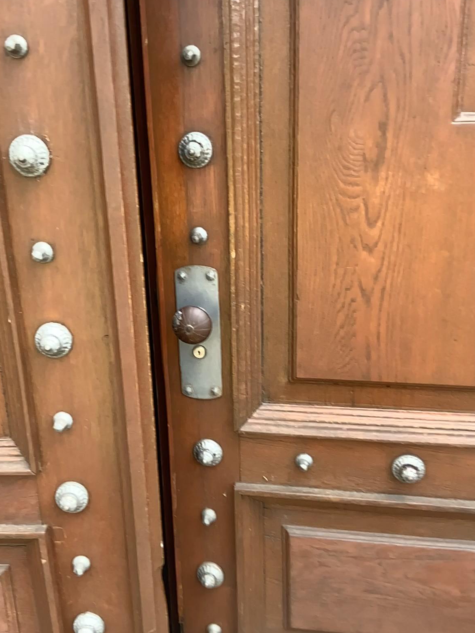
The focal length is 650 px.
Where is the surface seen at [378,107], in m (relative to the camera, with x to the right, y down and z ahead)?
(0.23, -0.35, 1.09)

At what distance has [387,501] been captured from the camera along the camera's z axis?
1.31m

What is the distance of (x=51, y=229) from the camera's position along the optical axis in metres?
1.04

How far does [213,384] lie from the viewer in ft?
4.19

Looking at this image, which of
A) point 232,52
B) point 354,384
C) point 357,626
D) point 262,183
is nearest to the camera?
point 232,52

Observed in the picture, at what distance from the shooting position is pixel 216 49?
3.57ft

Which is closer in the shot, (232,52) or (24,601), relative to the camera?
(232,52)

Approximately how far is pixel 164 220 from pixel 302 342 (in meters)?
0.35

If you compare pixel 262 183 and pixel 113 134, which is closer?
pixel 113 134

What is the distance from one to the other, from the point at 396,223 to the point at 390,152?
0.12 meters

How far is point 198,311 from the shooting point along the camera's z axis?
1.22 m

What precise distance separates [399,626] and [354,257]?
2.68 feet

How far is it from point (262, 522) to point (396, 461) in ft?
1.06

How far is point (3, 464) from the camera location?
1182 millimetres

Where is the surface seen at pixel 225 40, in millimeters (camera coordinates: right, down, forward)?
(-19, -458, 1078)

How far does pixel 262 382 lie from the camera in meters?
1.29

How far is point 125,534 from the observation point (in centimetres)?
121

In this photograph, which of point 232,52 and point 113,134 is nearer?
point 113,134

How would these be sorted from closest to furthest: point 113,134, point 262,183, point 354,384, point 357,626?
point 113,134 < point 262,183 < point 354,384 < point 357,626

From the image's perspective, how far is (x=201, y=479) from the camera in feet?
4.47

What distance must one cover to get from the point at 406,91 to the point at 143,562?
0.96 meters

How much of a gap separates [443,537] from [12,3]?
123cm

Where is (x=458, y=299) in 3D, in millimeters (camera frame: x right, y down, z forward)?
(390, -30, 1163)
